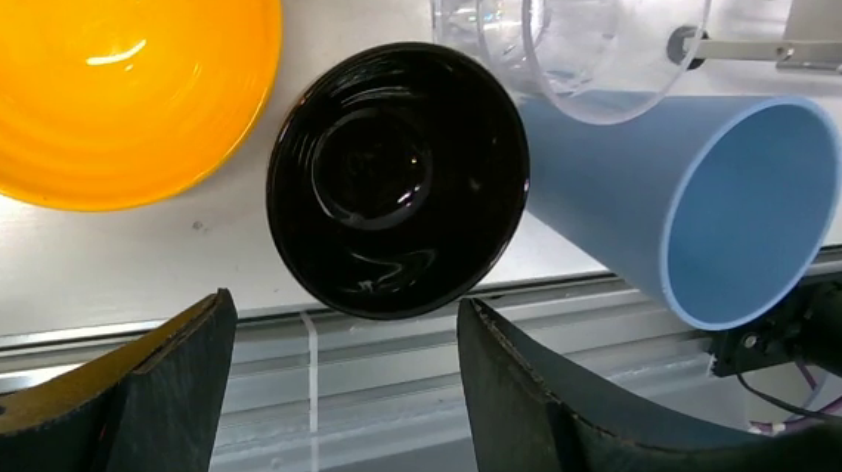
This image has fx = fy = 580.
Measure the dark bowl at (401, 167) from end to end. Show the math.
Real size ≈ 10.8 cm
Edge pixels: (398, 44), (398, 317)
Apparent size = 317 - 44 = 273 px
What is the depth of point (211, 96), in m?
0.219
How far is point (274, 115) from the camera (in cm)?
25.9
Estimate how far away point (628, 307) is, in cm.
37.9
